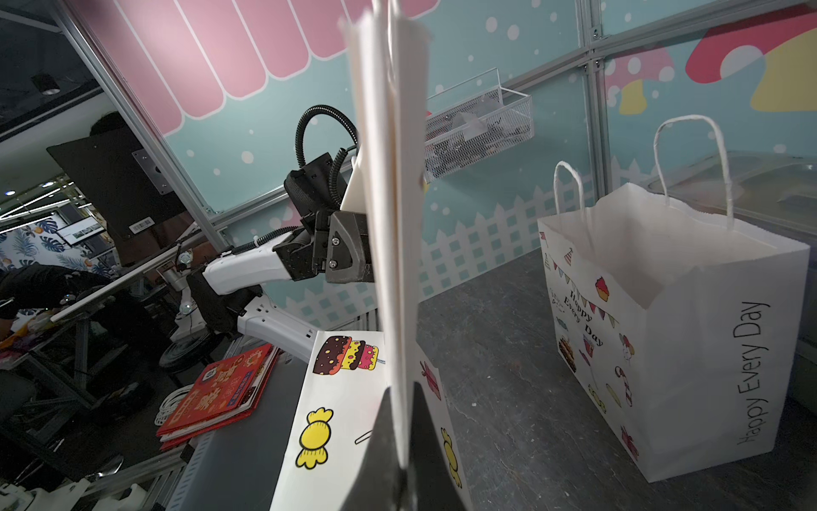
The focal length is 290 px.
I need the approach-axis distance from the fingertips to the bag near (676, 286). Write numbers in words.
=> Fifteen centimetres
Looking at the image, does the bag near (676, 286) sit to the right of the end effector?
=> Yes
